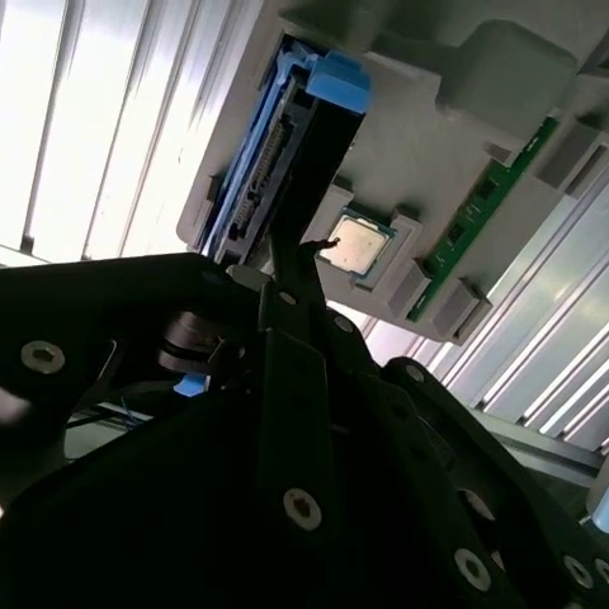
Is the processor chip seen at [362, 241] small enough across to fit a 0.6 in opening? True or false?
False
